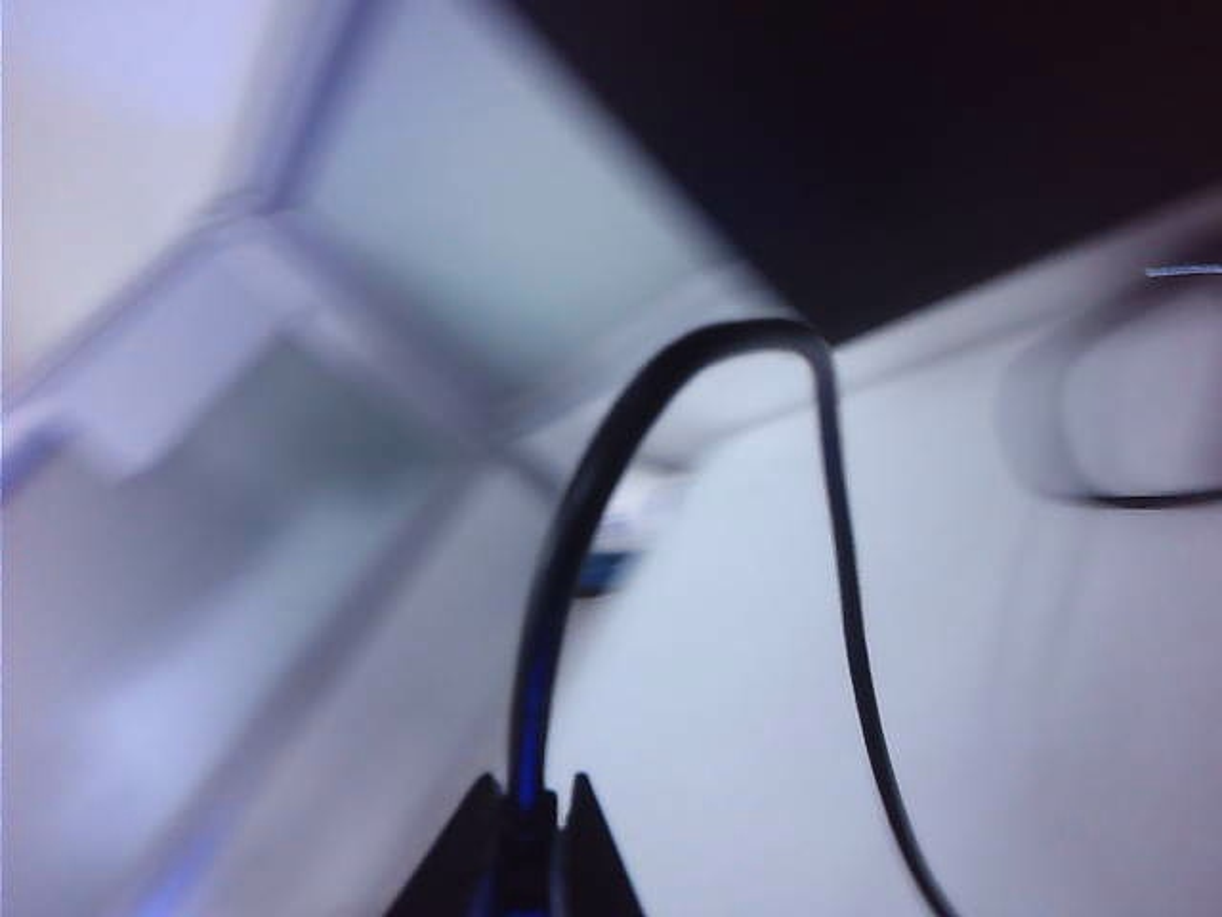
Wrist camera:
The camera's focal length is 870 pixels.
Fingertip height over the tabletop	0.168 m.
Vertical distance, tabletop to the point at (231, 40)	0.408 m.
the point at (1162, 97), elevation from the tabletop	0.108 m.
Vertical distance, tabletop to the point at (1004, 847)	0.000 m.
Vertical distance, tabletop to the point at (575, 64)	0.225 m.
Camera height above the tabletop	0.211 m.
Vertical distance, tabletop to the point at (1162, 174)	0.088 m.
